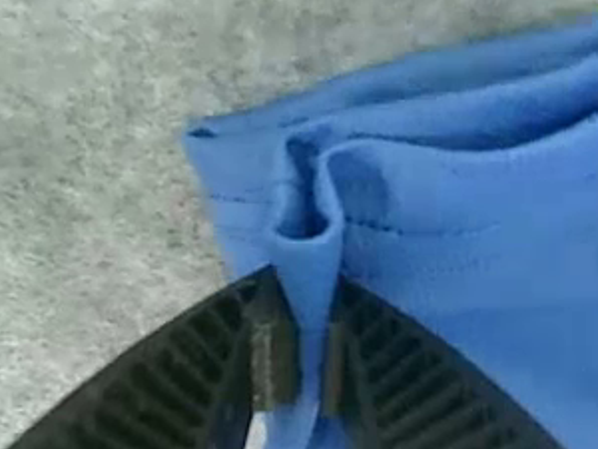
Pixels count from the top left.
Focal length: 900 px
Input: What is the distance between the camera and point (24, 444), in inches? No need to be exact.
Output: Looks like 4 in.
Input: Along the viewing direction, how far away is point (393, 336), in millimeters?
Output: Around 122 mm.
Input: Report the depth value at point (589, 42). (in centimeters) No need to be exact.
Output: About 13 cm.
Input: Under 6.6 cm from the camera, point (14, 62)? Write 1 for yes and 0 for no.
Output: 0
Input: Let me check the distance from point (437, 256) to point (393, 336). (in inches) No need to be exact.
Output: About 1 in, straight-line.
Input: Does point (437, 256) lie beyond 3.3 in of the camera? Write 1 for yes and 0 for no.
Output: 1
